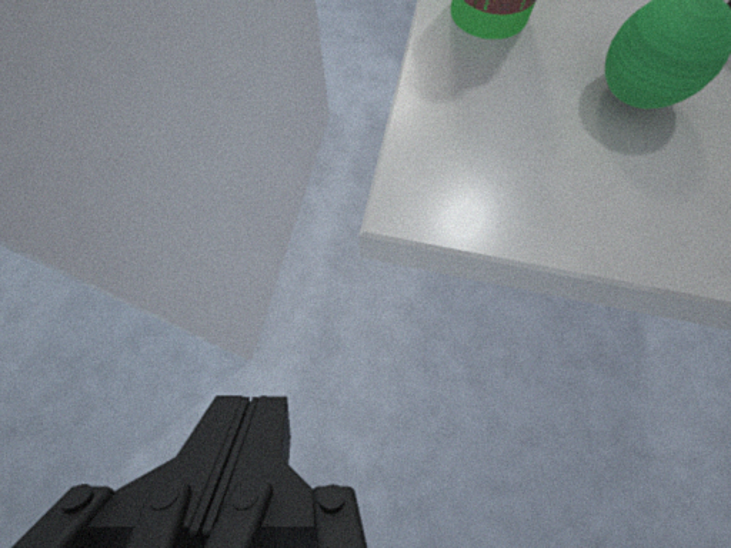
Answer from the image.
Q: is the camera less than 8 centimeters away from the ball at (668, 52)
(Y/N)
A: N
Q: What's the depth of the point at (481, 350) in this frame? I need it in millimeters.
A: 987 millimeters
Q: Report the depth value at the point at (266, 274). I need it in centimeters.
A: 96.1 centimeters
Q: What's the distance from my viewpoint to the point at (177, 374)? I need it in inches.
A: 38.1 inches
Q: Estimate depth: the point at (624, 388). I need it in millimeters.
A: 951 millimeters
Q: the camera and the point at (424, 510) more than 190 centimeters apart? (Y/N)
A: N
